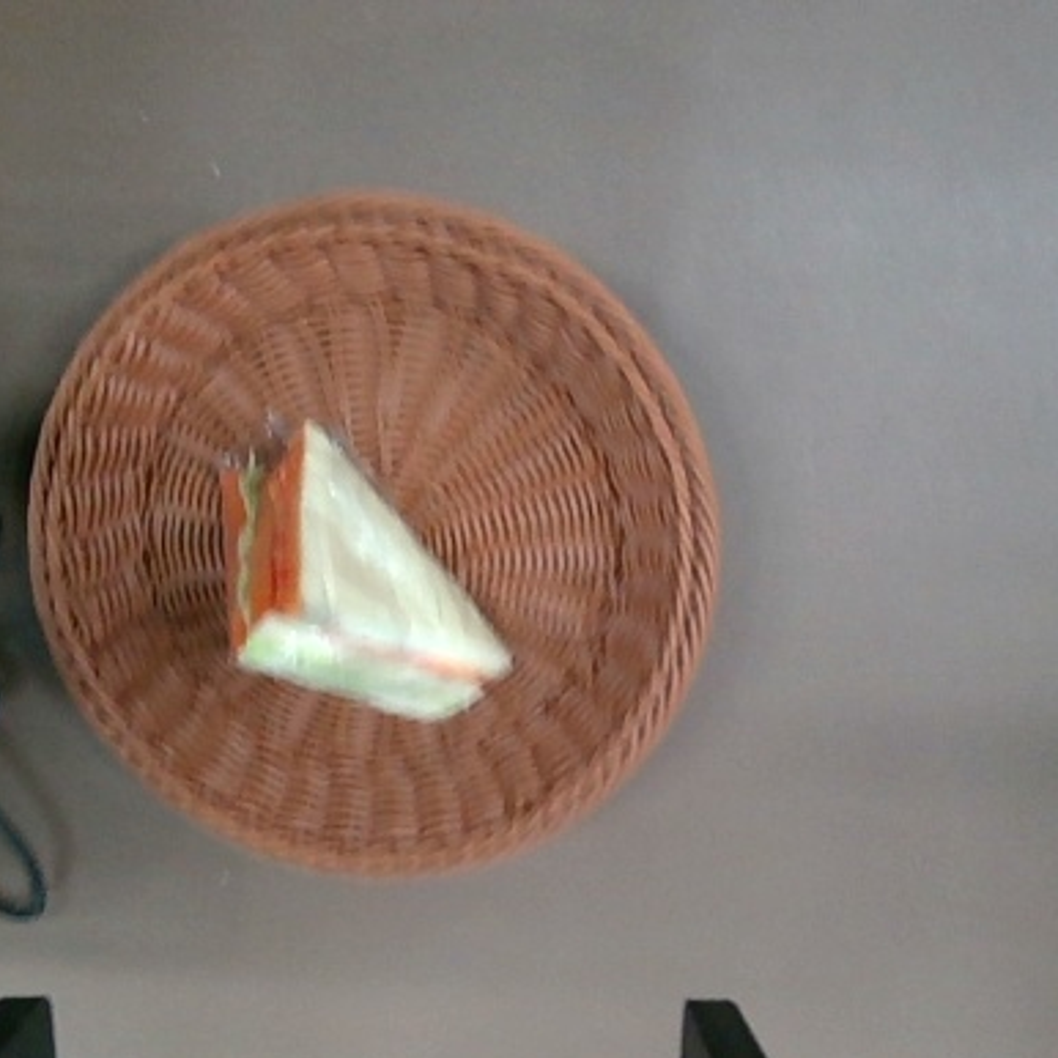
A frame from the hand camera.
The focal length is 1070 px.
1. If a camera held a short fixed distance away must tile images to capture a whole object, which of the basket @ 585,354 or the sandwich would need more tiles?
The basket.
2. To describe the sandwich compared to the basket @ 585,354 in real life, which word is inaccurate, smaller or bigger?
Bigger.
